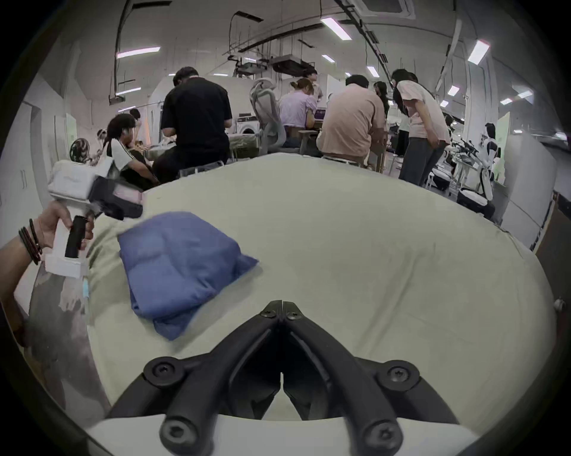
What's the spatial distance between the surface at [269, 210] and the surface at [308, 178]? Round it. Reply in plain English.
~29 cm
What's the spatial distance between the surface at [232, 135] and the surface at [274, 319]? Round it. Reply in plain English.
~208 cm
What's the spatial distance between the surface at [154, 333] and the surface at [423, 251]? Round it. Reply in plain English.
~49 cm
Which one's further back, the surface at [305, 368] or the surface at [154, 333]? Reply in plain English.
Farther: the surface at [154, 333]
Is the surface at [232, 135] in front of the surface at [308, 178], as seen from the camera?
no
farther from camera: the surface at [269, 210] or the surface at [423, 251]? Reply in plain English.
The surface at [269, 210] is more distant.
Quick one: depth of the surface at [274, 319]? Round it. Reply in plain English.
Roughly 8 cm.
